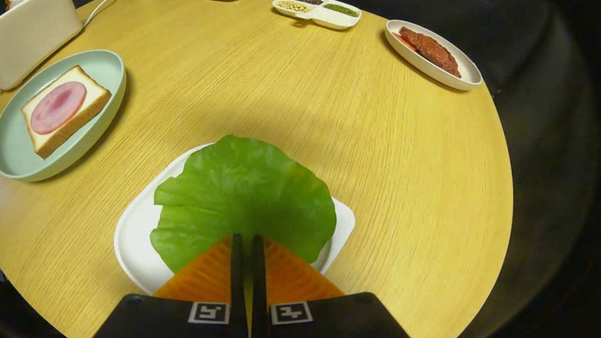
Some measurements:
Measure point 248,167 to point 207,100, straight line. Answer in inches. About 4.5 inches.
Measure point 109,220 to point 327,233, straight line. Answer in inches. About 6.9 inches.
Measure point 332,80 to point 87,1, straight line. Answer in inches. About 47.6 inches.
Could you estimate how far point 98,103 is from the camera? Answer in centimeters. About 17.3 centimeters.
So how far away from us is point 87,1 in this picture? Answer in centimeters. About 45.2 centimeters.
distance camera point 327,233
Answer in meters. About 0.162 meters.
